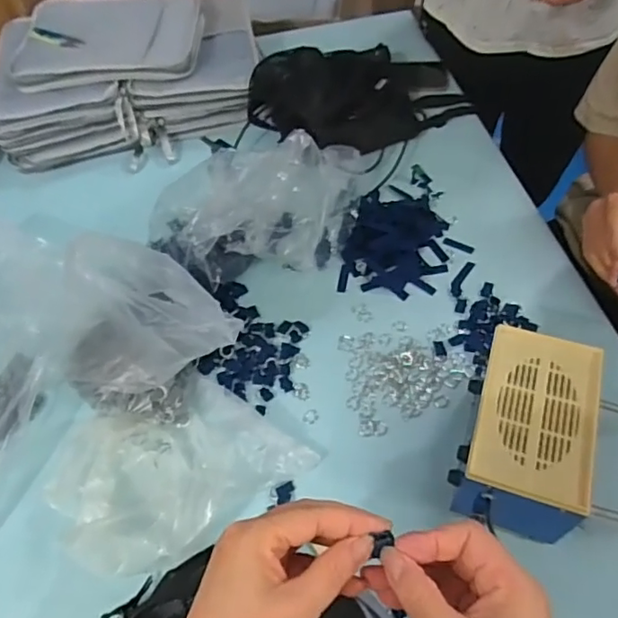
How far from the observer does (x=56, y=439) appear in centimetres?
69.3

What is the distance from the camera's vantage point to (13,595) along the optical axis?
598 millimetres

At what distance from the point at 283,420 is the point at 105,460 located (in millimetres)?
211

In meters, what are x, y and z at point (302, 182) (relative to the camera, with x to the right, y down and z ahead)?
(-0.010, -0.181, 0.808)

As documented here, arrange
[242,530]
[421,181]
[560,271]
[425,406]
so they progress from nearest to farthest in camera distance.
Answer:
1. [242,530]
2. [425,406]
3. [560,271]
4. [421,181]

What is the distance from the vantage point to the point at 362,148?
88.7cm

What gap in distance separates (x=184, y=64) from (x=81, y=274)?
1.633ft

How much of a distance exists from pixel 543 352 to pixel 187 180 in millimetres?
523

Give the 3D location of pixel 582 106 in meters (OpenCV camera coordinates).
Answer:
(0.428, -0.317, 0.879)

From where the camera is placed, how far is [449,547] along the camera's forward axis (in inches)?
12.46

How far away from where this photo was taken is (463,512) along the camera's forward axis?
59.4 cm

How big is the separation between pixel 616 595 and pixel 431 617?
14.99 inches

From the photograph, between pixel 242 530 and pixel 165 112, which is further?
pixel 165 112

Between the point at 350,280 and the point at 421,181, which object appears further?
the point at 421,181

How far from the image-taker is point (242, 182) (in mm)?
774

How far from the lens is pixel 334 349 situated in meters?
0.743

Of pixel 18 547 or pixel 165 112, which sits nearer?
pixel 18 547

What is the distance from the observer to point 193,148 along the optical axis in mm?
976

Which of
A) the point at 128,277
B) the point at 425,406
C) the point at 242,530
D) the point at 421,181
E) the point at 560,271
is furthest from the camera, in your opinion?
the point at 421,181

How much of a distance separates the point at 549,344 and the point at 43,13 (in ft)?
3.288

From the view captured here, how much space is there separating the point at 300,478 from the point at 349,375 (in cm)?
14.6

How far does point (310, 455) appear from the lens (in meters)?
0.652

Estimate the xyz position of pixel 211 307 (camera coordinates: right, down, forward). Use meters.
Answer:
(-0.104, -0.001, 0.602)
